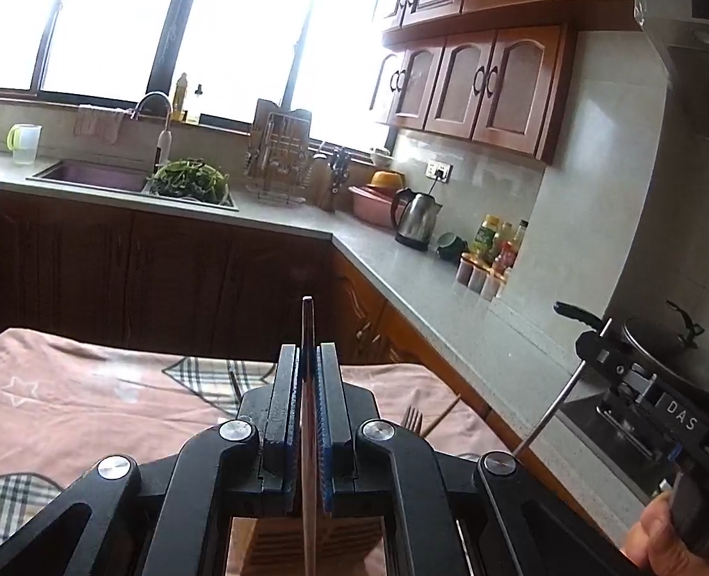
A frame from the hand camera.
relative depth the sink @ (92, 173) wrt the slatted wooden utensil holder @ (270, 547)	103 cm
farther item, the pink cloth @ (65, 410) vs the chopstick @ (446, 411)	the chopstick
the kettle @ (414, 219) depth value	160 cm
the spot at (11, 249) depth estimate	98 cm
